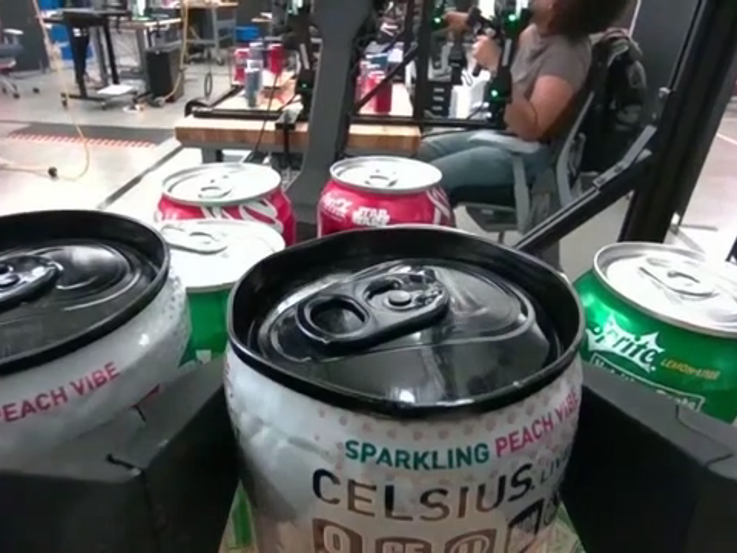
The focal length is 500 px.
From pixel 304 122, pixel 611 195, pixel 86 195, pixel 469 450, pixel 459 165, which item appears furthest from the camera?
pixel 86 195

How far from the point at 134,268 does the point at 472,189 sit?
183.1cm

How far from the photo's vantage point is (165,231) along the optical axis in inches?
6.49

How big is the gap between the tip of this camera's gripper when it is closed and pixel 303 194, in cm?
47.2

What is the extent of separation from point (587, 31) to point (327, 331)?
186.0 cm

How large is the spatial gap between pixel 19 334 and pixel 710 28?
1.851 ft

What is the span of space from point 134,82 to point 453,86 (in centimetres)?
425.6

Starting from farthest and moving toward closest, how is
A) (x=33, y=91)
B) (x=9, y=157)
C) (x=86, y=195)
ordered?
(x=33, y=91) → (x=9, y=157) → (x=86, y=195)

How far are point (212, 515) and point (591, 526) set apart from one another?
6.2 centimetres

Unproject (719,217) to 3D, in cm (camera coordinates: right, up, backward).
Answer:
(219.2, 36.9, -317.8)

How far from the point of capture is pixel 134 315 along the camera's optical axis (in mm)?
80

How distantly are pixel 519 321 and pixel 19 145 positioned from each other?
16.053ft

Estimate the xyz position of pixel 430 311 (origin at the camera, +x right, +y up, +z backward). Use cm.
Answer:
(1.0, -0.5, -7.9)

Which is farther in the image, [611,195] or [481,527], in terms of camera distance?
[611,195]

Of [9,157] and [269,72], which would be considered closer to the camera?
[269,72]

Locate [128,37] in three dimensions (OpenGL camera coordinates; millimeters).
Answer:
(-2567, 2548, -5188)

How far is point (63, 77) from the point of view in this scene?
17.191 ft

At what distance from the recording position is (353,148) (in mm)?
1529

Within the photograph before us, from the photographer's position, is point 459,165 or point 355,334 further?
point 459,165

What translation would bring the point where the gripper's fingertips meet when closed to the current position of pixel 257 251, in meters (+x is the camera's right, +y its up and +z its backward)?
(-0.042, 0.028, -0.050)

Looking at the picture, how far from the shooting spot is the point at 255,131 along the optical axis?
154.0 centimetres

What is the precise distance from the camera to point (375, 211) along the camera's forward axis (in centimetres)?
22.3

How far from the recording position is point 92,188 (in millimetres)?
3243

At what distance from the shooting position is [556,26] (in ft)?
5.19

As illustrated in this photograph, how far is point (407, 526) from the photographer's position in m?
0.07

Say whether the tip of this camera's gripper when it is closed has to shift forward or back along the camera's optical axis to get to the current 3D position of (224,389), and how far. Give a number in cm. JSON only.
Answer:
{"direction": "back", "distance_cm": 2.8}

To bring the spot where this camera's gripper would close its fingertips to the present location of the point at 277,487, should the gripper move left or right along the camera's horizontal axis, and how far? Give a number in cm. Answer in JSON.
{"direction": "left", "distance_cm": 1.9}
